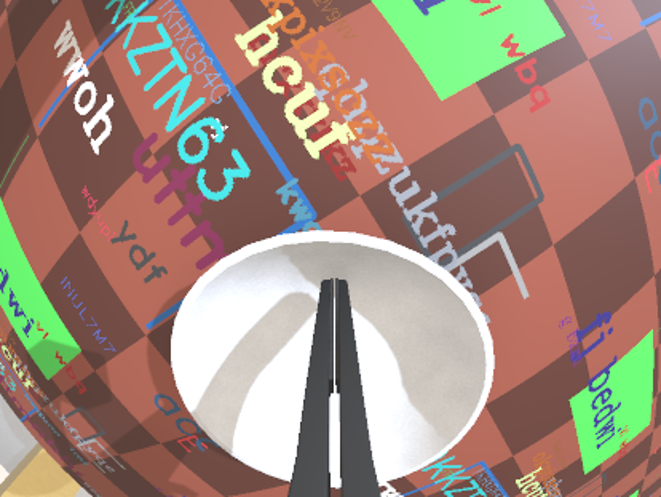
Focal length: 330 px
The z-distance from the camera to the bowl seen at 269,339 is 12.3 centimetres.
A straight line from the bowl seen at 269,339 to the surface at 551,192 would be 12.5 centimetres long.
The camera is separated from the surface at 441,152 by 10.4 centimetres.
From where the picture was taken, the surface at 495,200 is about 10.7 centimetres away.
From the look of it, the surface at 280,90 is 10.2 centimetres from the camera.
The range from the camera to the surface at 551,192 is 10.5 centimetres.
Looking through the camera, the surface at 184,178 is about 11.2 centimetres away.
The distance from the camera to the surface at 411,147 is 10.5 centimetres.
